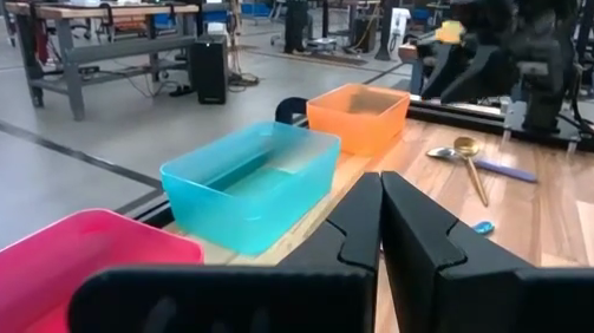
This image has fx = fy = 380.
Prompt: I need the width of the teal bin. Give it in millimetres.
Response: 192 mm

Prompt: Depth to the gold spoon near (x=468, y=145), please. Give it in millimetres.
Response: 624 mm

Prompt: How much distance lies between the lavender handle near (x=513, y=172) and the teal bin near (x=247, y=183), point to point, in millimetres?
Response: 377 mm

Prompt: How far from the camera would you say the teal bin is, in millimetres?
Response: 489 mm

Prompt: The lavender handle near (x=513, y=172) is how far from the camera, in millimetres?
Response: 560 mm

